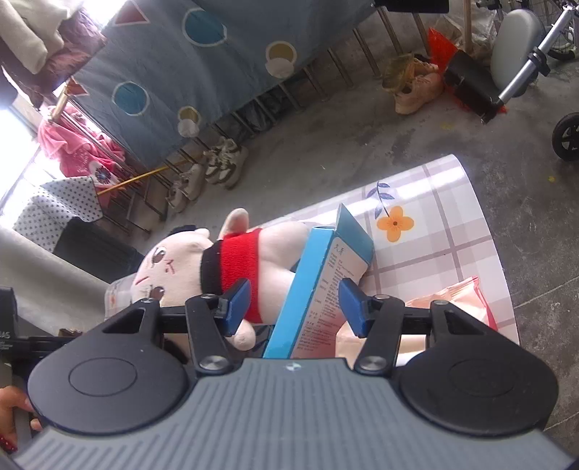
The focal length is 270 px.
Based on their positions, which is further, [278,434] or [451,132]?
[451,132]

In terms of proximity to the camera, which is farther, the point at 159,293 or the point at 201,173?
the point at 201,173

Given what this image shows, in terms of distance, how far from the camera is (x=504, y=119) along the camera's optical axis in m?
0.628

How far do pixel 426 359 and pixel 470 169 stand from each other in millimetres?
789

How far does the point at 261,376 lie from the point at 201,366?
15 millimetres

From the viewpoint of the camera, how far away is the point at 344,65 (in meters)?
1.057

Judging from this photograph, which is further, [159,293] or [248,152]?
[248,152]

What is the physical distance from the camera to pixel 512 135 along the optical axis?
59.3cm

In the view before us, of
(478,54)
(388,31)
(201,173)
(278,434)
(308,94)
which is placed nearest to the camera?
(278,434)

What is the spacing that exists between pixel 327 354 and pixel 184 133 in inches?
56.66

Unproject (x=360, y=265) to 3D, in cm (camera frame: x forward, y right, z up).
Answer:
(22.6, 5.8, -3.5)

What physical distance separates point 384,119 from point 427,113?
17.1 cm

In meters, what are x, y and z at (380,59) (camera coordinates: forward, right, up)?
(0.999, 0.390, 0.740)

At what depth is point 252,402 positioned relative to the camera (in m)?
0.045

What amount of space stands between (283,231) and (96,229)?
1349 mm

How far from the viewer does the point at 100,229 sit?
3.850 feet

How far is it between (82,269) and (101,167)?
2.995ft

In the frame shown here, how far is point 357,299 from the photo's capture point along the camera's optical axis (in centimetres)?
9.8

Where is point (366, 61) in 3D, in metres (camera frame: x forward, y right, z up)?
(1.026, 0.329, 0.734)

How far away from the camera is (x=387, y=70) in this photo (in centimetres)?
83.6

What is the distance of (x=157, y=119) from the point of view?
1269 millimetres

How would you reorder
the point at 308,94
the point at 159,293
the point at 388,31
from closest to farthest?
the point at 159,293, the point at 388,31, the point at 308,94

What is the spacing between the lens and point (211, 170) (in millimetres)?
1352
